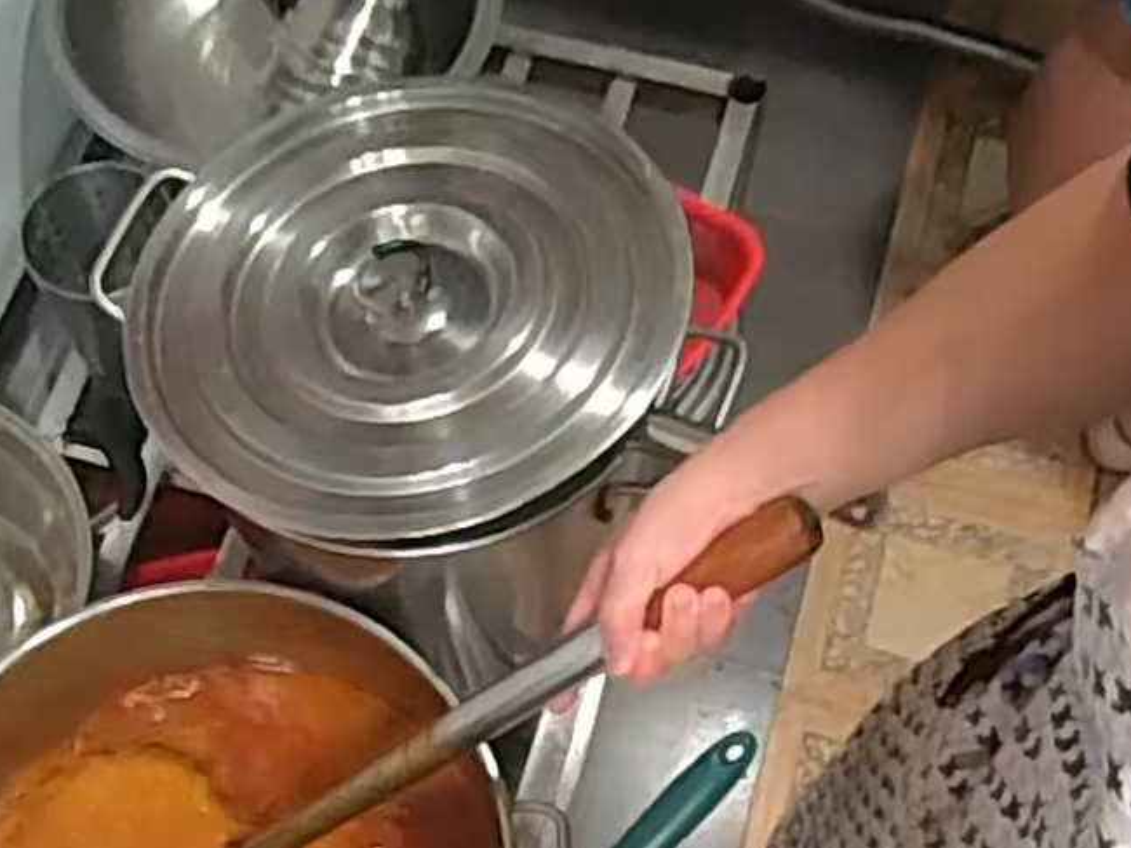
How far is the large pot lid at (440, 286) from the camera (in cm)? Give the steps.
Edge pixels: (122, 311), (691, 311)
Physical size: about 30.7 cm
Apparent size = 691 - 122 = 569 px
Focal length: about 1310 px
Distance = focal length * physical size / apparent size = 1310 * 30.7 / 569 = 70.7 cm
